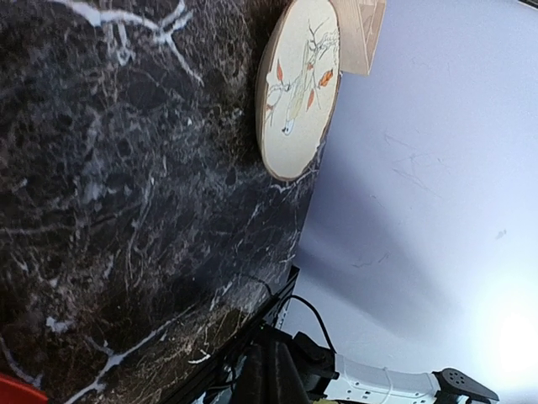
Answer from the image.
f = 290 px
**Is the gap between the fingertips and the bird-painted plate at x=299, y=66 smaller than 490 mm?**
yes

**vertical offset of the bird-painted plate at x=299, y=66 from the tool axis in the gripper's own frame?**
104 mm up

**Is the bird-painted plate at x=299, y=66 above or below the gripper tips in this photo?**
above

